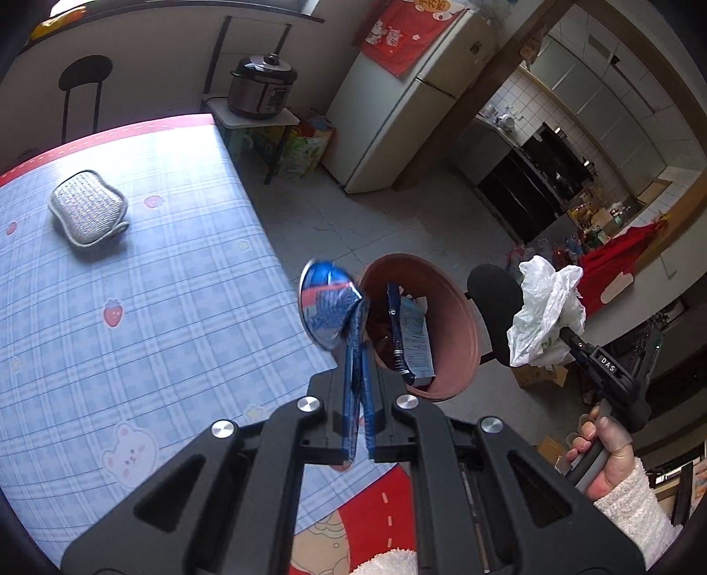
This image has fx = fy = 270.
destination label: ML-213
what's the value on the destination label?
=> ML-213
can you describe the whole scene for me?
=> a gripper is holding a shiny blue item over a room with a table covered in a blue plaid cloth, and a reddish-brown bin sits beside the table. on the right, a hand holds another black gripper with something white and crumpled in it. a fridge, a pot-like appliance on a small stand and a kitchen area are in the background.
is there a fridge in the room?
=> yes, there is
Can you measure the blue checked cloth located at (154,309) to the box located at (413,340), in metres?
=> 0.397 metres
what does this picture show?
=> a black gripper holding a shiny blue item near a plaid-covered table and a round bin, with a kitchen area behind.
